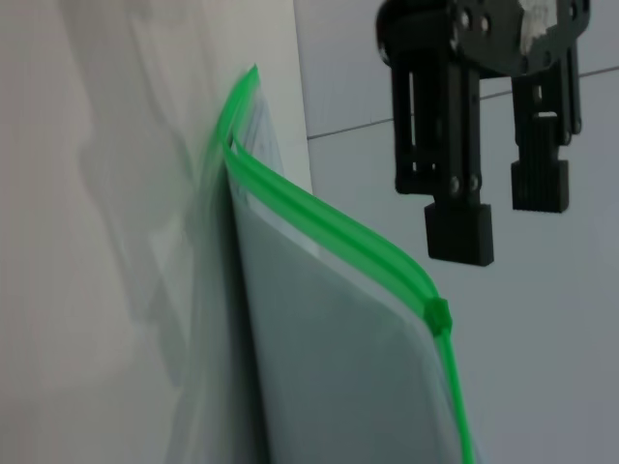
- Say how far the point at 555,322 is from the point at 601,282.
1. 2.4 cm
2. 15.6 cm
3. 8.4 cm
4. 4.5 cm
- 4
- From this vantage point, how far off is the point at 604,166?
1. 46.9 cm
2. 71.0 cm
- 1
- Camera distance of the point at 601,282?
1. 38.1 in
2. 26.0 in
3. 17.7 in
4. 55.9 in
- 3
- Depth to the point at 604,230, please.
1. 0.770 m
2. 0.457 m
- 2
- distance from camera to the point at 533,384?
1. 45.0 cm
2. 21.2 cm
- 1
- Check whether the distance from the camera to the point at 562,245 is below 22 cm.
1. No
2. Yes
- 1
